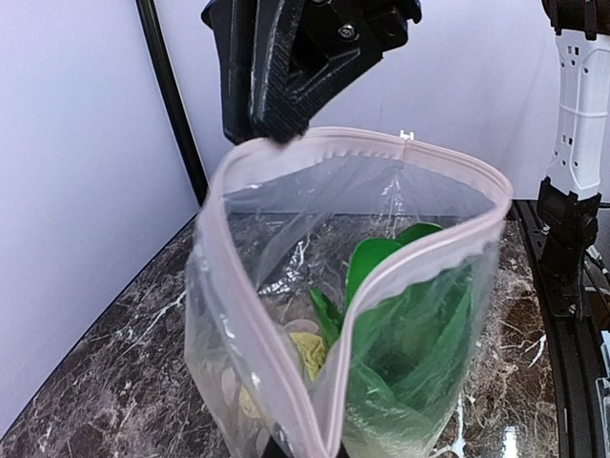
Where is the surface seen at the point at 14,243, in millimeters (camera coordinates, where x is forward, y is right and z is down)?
(391, -456, 22)

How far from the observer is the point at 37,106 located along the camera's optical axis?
409mm

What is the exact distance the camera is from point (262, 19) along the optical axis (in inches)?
4.01

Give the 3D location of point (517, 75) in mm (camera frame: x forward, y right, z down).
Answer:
(446, 392, -274)

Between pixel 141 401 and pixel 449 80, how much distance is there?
704 mm

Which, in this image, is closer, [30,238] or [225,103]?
[225,103]

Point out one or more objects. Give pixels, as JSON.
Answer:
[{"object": "pinkish zipper", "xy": [430, 161]}]

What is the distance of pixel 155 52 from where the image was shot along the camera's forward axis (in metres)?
0.63

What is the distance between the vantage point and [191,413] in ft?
1.11

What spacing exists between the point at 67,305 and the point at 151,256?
0.763 ft

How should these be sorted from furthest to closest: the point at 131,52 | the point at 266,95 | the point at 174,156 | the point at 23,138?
the point at 174,156, the point at 131,52, the point at 23,138, the point at 266,95

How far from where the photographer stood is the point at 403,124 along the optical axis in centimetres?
58.0

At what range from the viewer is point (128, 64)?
0.58 m

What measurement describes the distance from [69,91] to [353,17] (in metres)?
0.58

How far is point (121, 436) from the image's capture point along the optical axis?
313 mm

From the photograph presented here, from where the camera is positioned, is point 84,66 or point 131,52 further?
point 131,52

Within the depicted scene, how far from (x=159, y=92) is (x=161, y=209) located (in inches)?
10.91

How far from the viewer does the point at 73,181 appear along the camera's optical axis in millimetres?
496
